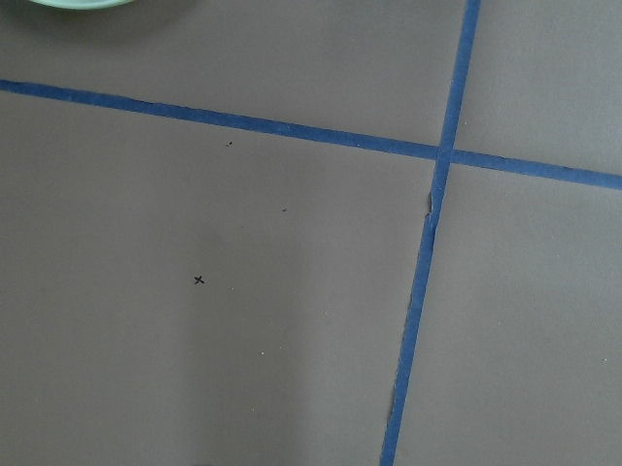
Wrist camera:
Query: Say how far the spot at column 472, row 224 is from the spot at column 424, row 296. [centimeters] Round it. Reply in plain English.
Result: Taking depth into account, the spot at column 472, row 224 and the spot at column 424, row 296 are 6cm apart.
Query: For the log: distance between the spot at column 420, row 75 and the spot at column 335, row 246? [centimeters] Round it. Reply in plain English.
Result: In the real scene, the spot at column 420, row 75 and the spot at column 335, row 246 are separated by 14cm, point to point.
Query: Compute the depth of the spot at column 472, row 224 in camera coordinates. [centimeters] Round it. Reply in plain English.
Result: The distance from the camera to the spot at column 472, row 224 is 33cm.
Query: depth from camera for the spot at column 216, row 316
[centimeters] Round it. Reply in plain English.
Result: The range from the camera to the spot at column 216, row 316 is 35cm.
Query: How far are the spot at column 540, row 314 and the spot at column 216, row 316 from each other? [centimeters] Round it. Reply in plain English.
Result: The estimated distance from the spot at column 216, row 316 to the spot at column 540, row 314 is 24cm.
Query: Estimate the distance between the camera and the spot at column 134, row 41. [centimeters] Round it. Reply in plain English.
Result: The spot at column 134, row 41 is at a depth of 34cm.
Query: What's the depth of the spot at column 420, row 75 in this frame? [centimeters] Round it. Reply in plain English.
Result: The camera sees the spot at column 420, row 75 at a depth of 33cm.
